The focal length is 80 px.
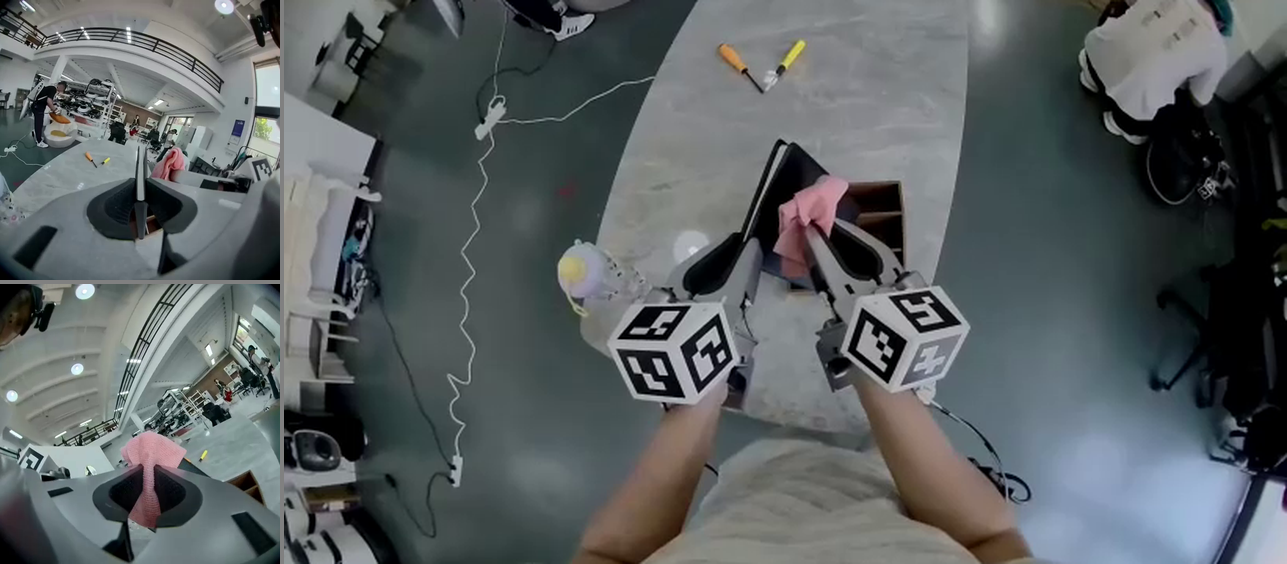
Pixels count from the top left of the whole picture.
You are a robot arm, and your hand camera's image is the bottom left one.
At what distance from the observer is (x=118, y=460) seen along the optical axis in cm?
522.1

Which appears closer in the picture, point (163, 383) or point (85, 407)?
point (163, 383)

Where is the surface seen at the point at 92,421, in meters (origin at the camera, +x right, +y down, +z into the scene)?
(-4.608, -0.237, 7.478)

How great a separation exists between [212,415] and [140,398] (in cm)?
241.4

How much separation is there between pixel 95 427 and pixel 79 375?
342.2cm

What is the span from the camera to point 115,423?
5.974 m

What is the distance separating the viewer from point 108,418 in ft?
26.709

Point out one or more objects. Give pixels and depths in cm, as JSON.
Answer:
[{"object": "cloth", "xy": [151, 455], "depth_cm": 10.0}]

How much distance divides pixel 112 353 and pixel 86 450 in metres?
4.569

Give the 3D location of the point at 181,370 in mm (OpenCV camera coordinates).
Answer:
(1837, -2489, 3105)

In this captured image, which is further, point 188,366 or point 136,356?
point 188,366

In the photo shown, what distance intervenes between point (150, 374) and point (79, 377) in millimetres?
4707

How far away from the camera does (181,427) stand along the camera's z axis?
7.101 feet

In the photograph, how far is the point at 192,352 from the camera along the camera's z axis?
221.7cm

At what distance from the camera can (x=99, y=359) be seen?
3955 mm

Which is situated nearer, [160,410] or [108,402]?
[160,410]

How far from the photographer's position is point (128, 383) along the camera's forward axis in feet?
11.208

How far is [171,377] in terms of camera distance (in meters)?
3.347
